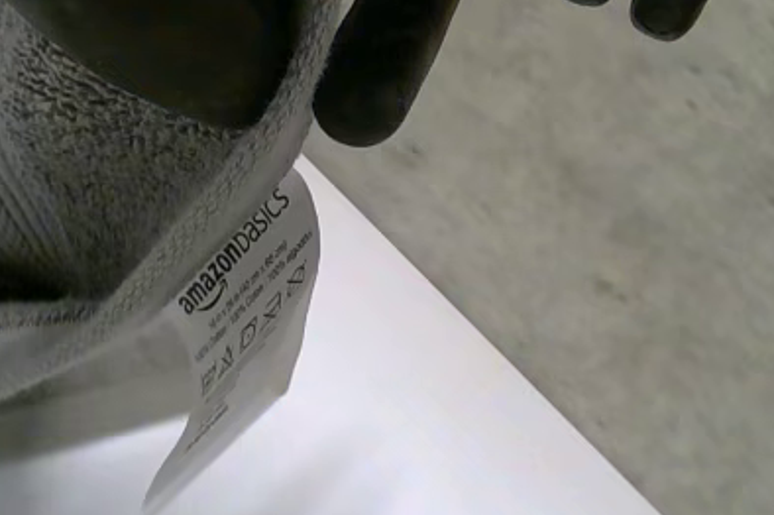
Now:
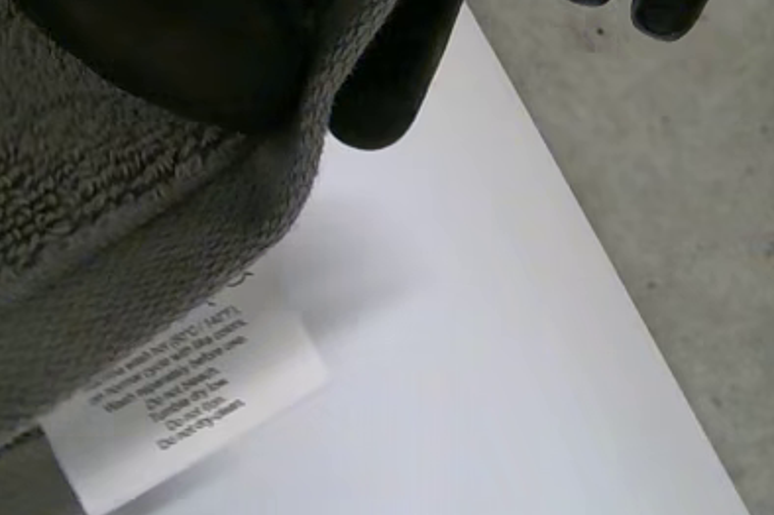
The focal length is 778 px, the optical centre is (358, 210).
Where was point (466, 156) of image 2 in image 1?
[327, 283]
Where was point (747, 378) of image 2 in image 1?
[616, 396]
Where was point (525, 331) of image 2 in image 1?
[406, 410]
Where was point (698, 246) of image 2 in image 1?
[543, 300]
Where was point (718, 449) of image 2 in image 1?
[615, 463]
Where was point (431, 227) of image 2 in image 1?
[306, 349]
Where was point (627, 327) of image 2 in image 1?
[506, 383]
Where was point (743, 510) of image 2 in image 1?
[650, 509]
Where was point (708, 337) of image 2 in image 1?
[576, 372]
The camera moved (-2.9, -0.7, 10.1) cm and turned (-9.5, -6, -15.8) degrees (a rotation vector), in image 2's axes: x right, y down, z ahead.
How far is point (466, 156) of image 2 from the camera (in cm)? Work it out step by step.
Match in image 1: (327, 283)
Lens distortion: small
With the camera's turn undone = (327, 283) rotated by (9.5, 6, 15.8) degrees = (407, 155)
Shift in x = 407 − 466 = -59 px
Pixels from centre = 407 − 358 = 49 px
Depth = (focal length × move right − pixels from centre × move ahead) ÷ shift = (778 × (-2.9) − 49 × 10.1) ÷ (-59) = (-2256.2 − 494.9) ÷ (-59) = -2751.1 ÷ (-59) = 46.6 cm
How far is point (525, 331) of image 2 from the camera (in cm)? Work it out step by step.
Match in image 1: (406, 410)
Lens distortion: small
With the camera's turn undone = (406, 410) rotated by (9.5, 6, 15.8) degrees = (447, 296)
Shift in x = 447 − 525 = -78 px
Pixels from centre = 447 − 358 = 89 px
Depth = (focal length × move right − pixels from centre × move ahead) ÷ shift = (778 × (-2.9) − 89 × 10.1) ÷ (-78) = (-2256.2 − 898.9) ÷ (-78) = -3155.1 ÷ (-78) = 40.4 cm
